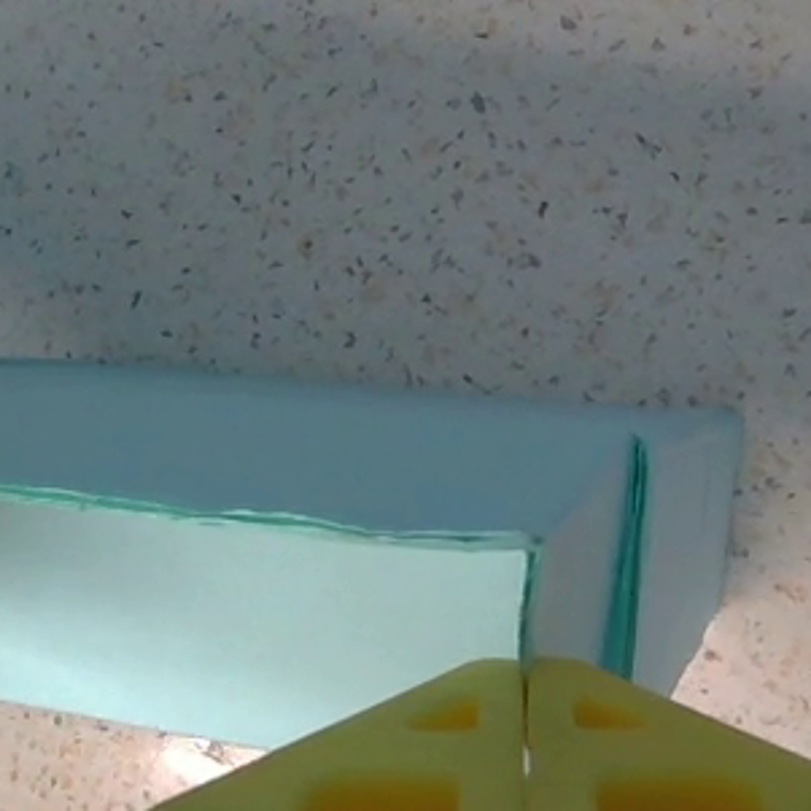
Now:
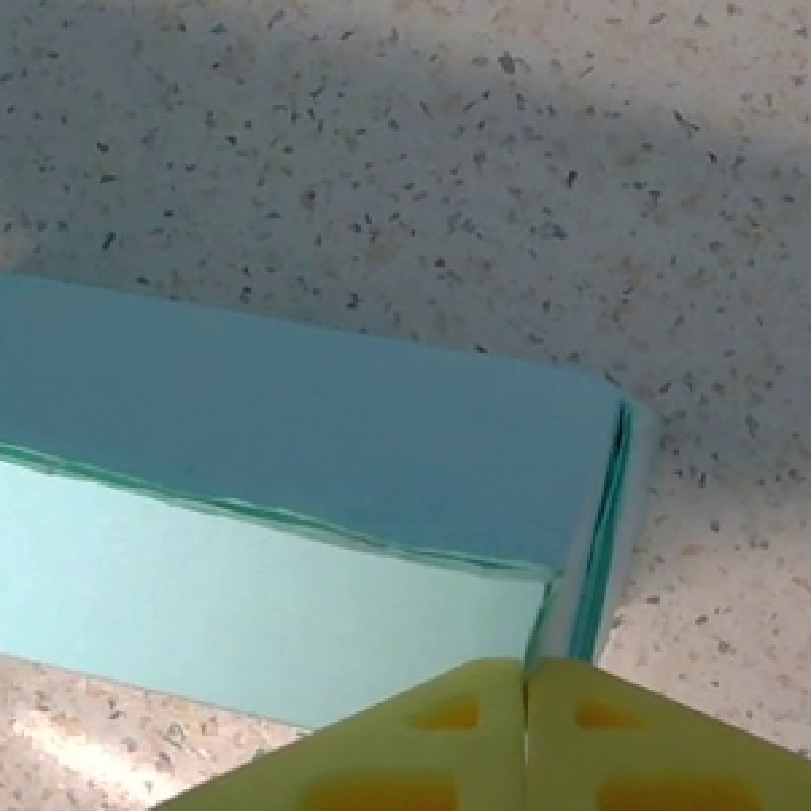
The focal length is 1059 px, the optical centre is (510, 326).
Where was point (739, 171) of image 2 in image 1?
[702, 187]
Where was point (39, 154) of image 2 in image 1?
[73, 226]
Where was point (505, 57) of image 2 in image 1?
[475, 98]
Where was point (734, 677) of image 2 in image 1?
[721, 684]
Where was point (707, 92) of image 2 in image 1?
[667, 114]
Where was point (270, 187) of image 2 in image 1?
[272, 239]
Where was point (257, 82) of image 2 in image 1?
[256, 142]
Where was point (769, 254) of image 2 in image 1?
[735, 267]
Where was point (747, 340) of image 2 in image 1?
[718, 354]
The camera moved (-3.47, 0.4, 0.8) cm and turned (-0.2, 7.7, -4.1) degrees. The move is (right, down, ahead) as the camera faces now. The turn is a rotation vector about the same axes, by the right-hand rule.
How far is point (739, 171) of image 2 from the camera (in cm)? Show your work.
Match in image 1: (702, 187)
Lens distortion: small
Corrected for the turn = (702, 187) rotated by (0.2, -7.7, 4.1) degrees = (567, 194)
Parallax in x = 567 - 739 = -172 px
Pixels from centre = 567 - 510 = 57 px
Depth = (focal length * move right - pixels from centre * move ahead) / parallax = (1059 * (-3.47) - 57 * 0.8) / (-172) = (-3674.73 - 45.6) / (-172) = -3720.33 / (-172) = 21.6 cm
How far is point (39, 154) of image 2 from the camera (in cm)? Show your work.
Match in image 1: (73, 226)
Lens distortion: small
Corrected for the turn = (73, 226) rotated by (0.2, -7.7, 4.1) degrees = (-95, 177)
Parallax in x = -95 - 39 = -134 px
Pixels from centre = -95 - 510 = -605 px
Depth = (focal length * move right - pixels from centre * move ahead) / parallax = (1059 * (-3.47) - (-605) * 0.8) / (-134) = (-3674.73 - (-484)) / (-134) = -3190.73 / (-134) = 23.8 cm
